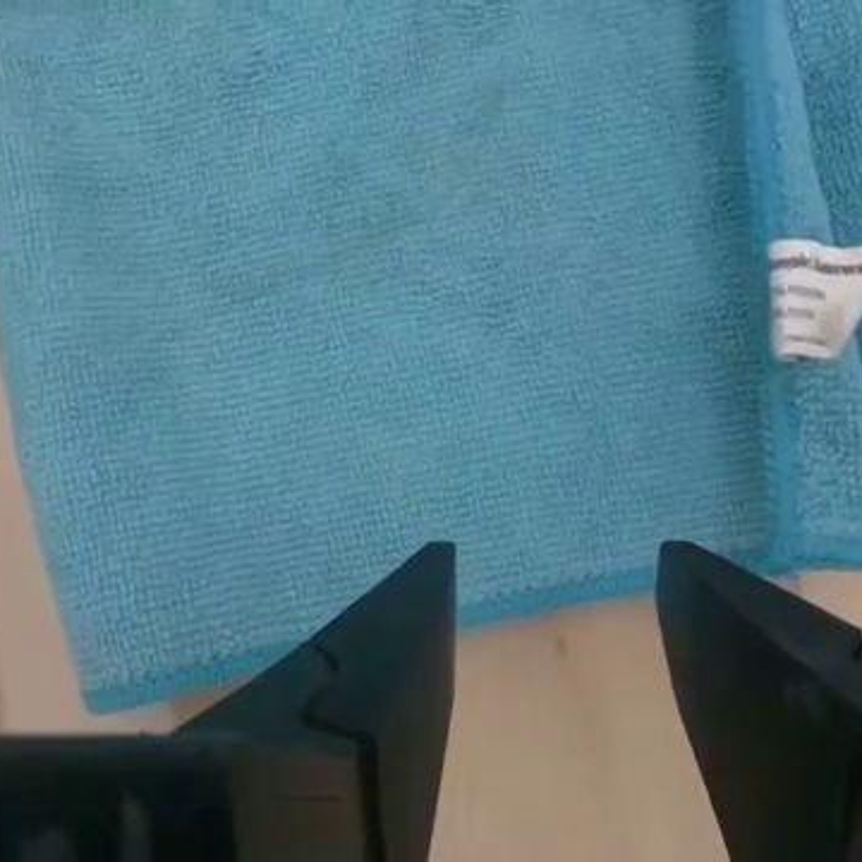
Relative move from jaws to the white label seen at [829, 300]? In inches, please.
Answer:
right by 2.3 / up by 1.1 / forward by 2.2
